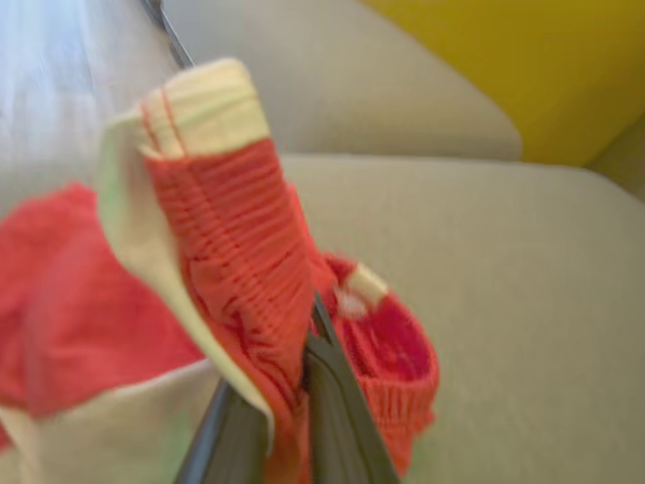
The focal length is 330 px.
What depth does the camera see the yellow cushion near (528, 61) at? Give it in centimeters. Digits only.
85.2

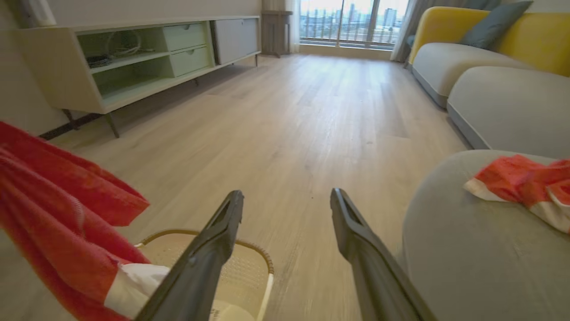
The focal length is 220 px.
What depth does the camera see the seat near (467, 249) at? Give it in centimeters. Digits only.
30.4

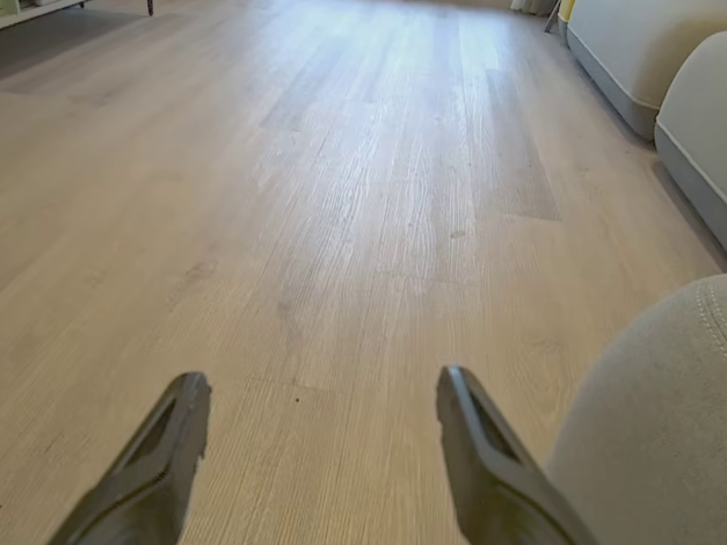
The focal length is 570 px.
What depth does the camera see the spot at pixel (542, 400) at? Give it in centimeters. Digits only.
79.1

